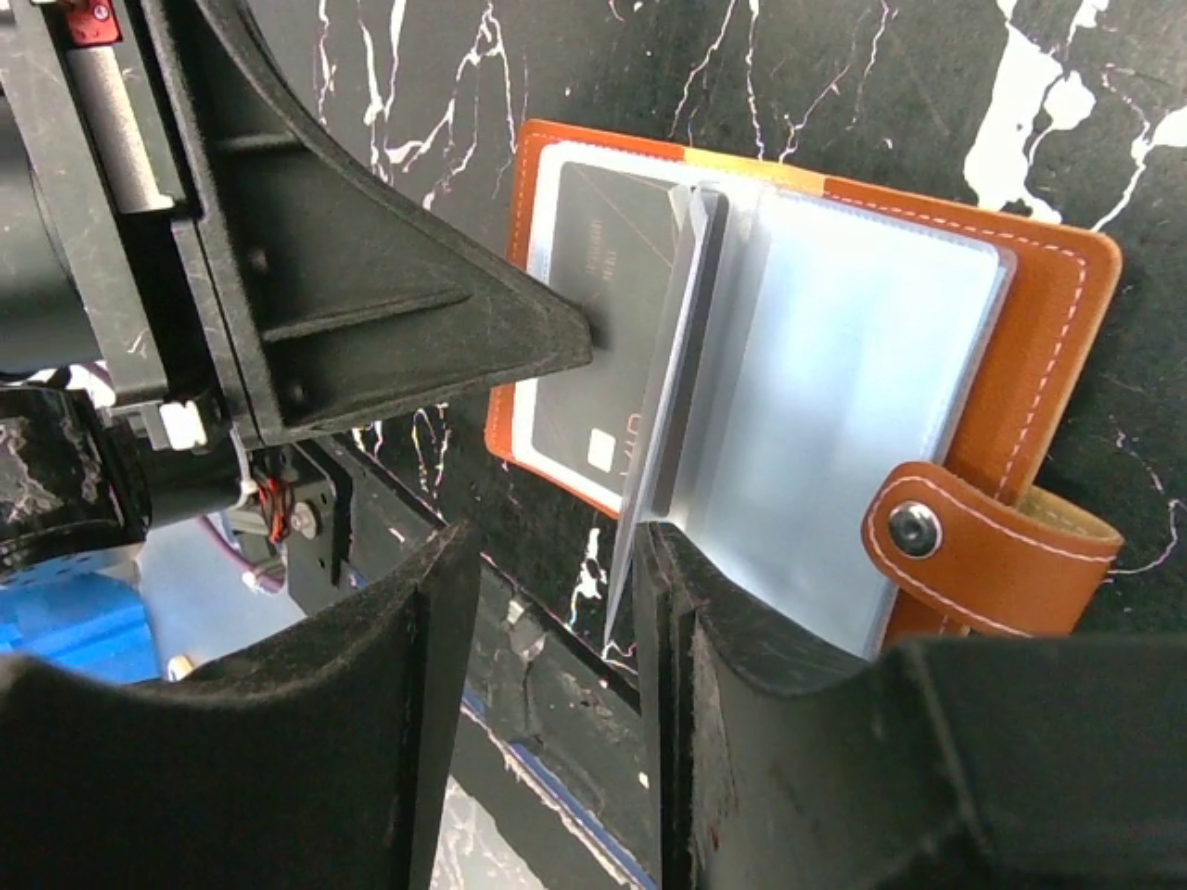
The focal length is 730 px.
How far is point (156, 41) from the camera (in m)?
0.133
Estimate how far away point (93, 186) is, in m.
0.131
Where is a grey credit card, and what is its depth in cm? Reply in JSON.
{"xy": [616, 232], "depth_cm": 18.4}
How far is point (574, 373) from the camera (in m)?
0.206
